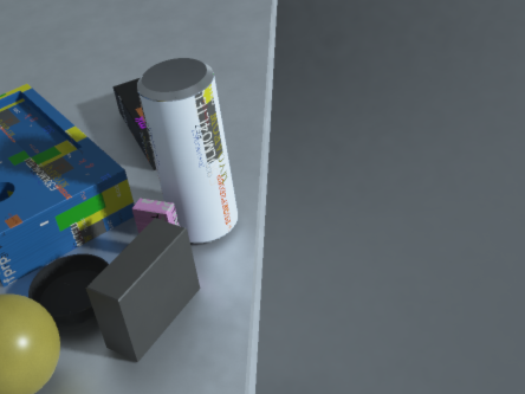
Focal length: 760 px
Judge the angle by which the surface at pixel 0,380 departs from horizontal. 77 degrees
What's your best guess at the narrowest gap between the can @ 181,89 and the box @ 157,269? 3.4 cm
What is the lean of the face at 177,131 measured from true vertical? 0 degrees
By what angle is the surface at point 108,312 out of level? 90 degrees
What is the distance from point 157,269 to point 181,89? 11.7 cm
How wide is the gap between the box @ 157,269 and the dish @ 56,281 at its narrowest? 1.9 cm
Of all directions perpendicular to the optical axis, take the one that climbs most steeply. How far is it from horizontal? 51 degrees
